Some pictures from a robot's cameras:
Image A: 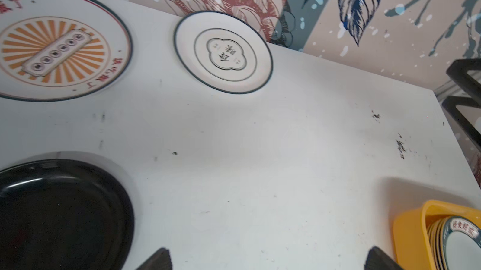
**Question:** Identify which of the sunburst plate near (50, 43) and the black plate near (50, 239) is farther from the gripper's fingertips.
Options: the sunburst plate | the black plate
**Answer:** the sunburst plate

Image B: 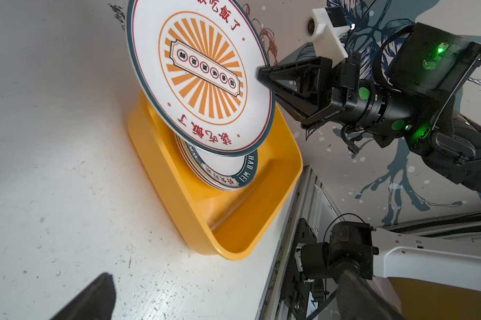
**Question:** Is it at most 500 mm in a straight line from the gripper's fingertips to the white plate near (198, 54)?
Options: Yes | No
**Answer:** Yes

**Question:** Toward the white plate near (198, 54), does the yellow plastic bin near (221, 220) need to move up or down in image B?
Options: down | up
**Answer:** up

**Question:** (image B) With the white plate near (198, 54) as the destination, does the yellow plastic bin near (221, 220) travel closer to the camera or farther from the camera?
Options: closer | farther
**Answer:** closer

